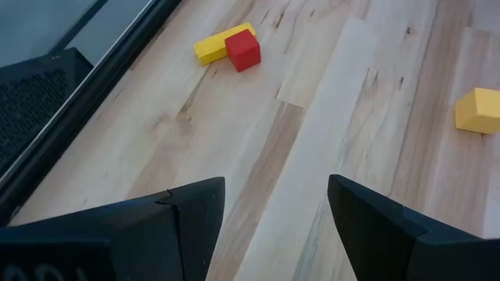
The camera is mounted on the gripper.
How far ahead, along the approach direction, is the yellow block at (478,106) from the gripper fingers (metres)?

Roughly 0.128 m.

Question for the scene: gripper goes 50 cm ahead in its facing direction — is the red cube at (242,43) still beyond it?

No

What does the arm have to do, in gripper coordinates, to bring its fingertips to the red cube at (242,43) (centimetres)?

Move 2.2 cm left, 6.4 cm up and 20.4 cm forward.

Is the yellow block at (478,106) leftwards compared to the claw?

No

